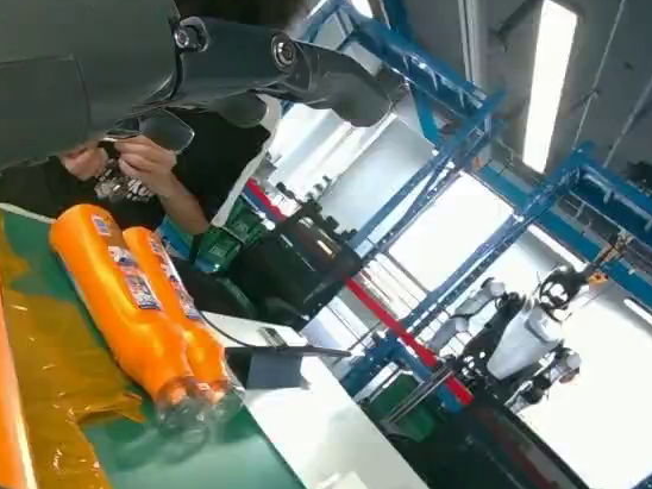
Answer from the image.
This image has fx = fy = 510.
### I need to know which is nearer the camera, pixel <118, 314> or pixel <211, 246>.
pixel <118, 314>

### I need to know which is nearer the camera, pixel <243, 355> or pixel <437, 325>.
pixel <243, 355>

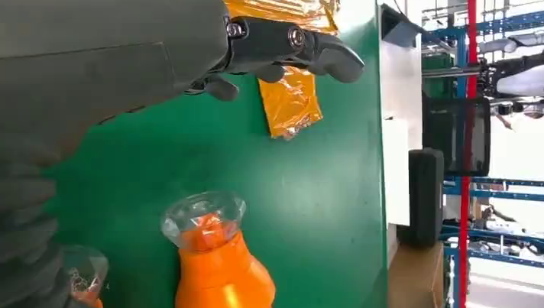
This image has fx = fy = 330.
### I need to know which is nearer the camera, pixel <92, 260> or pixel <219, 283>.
pixel <92, 260>

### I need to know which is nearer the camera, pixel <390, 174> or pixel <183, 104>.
pixel <183, 104>

